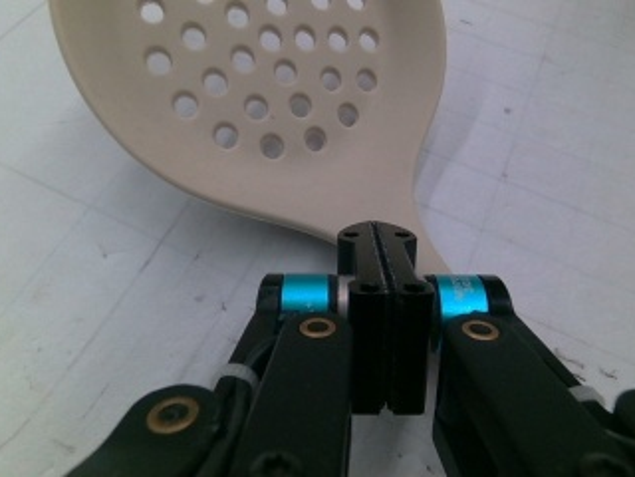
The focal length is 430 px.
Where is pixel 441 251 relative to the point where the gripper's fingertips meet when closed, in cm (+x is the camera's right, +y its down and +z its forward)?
(2.1, -0.4, 0.6)

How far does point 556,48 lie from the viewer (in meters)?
0.16

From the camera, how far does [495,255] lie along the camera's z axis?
0.12 meters

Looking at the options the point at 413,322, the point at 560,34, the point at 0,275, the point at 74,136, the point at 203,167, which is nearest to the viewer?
the point at 413,322

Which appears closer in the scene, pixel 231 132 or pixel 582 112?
pixel 231 132

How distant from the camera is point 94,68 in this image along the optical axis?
94mm

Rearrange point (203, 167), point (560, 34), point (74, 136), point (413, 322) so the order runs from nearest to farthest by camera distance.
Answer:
point (413, 322), point (203, 167), point (74, 136), point (560, 34)

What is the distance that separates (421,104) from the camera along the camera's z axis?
4.65 inches

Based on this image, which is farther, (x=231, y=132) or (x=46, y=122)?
(x=46, y=122)

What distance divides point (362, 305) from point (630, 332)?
0.09m

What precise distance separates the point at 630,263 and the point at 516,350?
0.08 metres

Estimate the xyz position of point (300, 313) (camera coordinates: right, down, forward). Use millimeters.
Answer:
(-3, 12, 71)

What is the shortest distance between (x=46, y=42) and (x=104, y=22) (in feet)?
0.26

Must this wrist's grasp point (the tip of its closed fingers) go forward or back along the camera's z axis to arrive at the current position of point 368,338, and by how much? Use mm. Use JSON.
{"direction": "back", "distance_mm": 40}

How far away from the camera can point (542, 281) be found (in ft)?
0.38

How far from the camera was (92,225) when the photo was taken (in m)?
0.12

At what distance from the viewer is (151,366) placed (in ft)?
0.35

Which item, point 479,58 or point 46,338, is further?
point 479,58

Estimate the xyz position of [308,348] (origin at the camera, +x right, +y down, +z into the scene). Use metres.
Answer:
(-0.001, 0.016, 0.062)

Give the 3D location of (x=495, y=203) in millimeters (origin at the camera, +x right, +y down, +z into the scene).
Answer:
(54, -10, 128)

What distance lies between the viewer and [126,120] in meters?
0.10

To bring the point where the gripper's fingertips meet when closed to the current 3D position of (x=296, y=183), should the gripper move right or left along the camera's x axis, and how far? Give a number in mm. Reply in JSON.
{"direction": "left", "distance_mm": 19}

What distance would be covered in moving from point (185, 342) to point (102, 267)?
33 mm

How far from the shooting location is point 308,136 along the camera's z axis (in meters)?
0.12

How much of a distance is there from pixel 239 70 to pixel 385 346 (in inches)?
3.41

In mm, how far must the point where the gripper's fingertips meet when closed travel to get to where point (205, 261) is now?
45

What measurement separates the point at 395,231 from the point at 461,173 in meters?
0.05
